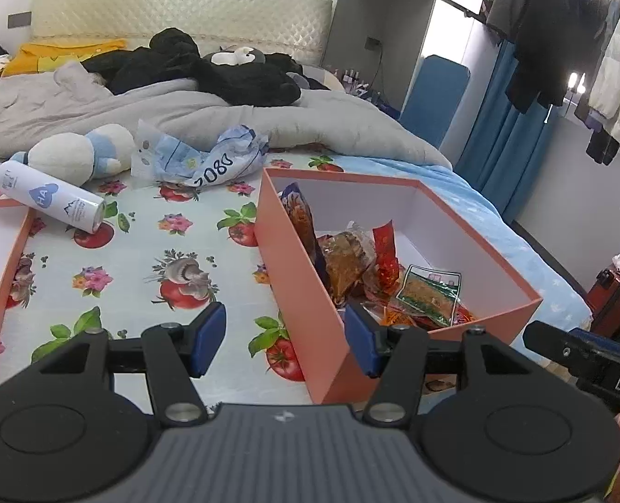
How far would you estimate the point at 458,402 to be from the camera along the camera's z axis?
6.2 cm

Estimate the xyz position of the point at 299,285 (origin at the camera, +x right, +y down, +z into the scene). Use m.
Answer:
(-0.011, 0.036, 0.369)

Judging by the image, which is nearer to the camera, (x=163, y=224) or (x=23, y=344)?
(x=23, y=344)

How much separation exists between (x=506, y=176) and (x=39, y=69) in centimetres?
283.0

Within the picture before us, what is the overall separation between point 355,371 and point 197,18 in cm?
196.5

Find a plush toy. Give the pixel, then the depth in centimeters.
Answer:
(84, 155), 48.0 centimeters

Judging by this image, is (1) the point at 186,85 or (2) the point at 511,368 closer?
(2) the point at 511,368

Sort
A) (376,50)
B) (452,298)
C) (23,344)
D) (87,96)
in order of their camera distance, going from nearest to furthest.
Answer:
(23,344)
(452,298)
(87,96)
(376,50)

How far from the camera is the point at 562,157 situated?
69.52 inches

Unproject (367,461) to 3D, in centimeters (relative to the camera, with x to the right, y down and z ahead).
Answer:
(1.0, 3.5, 4.9)

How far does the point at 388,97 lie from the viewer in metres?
2.017

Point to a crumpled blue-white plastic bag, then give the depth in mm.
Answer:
(213, 157), 616 mm

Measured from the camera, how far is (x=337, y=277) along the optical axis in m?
0.439

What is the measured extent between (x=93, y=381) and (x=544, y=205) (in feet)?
8.375

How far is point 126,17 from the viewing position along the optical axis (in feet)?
4.414

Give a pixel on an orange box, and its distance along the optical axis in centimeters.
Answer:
(287, 245), 40.7 centimeters

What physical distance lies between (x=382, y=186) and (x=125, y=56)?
1.016 metres

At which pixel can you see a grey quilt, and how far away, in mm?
[176,115], 708 mm

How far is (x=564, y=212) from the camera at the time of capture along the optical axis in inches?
71.71

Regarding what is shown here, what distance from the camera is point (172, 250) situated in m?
0.485

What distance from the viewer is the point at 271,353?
38.6 centimetres

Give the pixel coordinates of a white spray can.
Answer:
(51,201)
